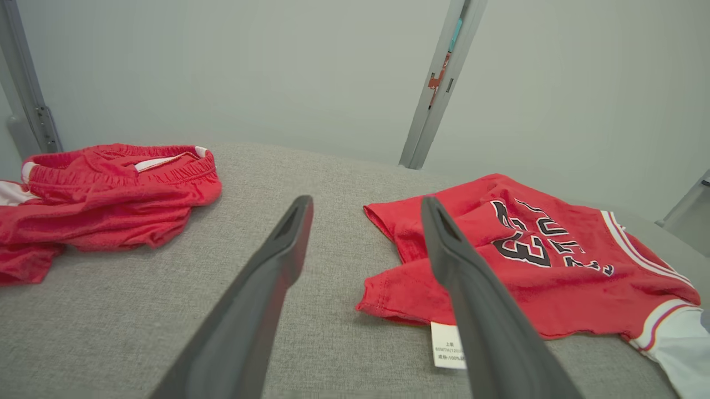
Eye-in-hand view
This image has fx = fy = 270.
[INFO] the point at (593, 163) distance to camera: 0.810 meters.
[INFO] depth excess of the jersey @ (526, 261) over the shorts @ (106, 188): 0.087 meters.
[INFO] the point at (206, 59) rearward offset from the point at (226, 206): 0.343 meters.
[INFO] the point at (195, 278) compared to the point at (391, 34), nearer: The point at (195, 278).
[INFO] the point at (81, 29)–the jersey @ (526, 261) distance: 0.964 meters.
